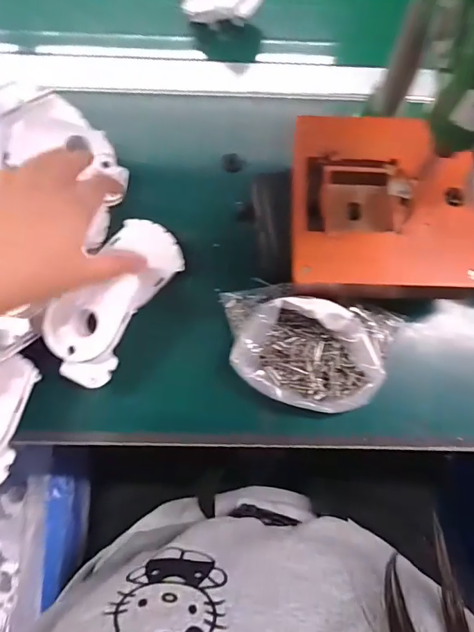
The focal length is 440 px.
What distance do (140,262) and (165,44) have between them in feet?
1.12

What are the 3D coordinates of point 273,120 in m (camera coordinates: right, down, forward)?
(0.038, -0.201, 0.433)

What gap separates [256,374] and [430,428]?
0.544 feet

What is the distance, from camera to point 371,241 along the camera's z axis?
13.52 inches

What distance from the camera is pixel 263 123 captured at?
1.424ft

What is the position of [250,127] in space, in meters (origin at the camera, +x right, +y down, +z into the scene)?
(0.015, -0.193, 0.436)

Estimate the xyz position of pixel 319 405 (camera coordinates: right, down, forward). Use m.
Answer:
(0.071, 0.074, 0.372)

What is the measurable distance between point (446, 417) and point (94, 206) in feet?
1.10

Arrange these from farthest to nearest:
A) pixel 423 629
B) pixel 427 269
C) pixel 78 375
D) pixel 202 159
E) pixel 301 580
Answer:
pixel 202 159 > pixel 78 375 > pixel 427 269 > pixel 301 580 > pixel 423 629

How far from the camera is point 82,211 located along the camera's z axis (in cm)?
28.1

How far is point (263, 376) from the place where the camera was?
37.5cm

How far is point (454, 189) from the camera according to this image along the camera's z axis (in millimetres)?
341

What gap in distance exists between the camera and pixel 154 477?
54.0cm

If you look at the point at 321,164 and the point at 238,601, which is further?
the point at 321,164

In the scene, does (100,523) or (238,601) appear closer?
(238,601)

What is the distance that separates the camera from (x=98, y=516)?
53.9cm

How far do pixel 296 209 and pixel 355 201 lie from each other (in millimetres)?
63

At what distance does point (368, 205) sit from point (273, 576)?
0.29m

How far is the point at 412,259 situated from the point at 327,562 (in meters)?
0.23

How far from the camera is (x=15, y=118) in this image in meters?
0.41

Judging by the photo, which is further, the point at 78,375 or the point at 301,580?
the point at 78,375

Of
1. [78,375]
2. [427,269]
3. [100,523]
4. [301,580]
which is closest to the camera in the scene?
[301,580]

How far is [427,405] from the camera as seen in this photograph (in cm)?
39.4
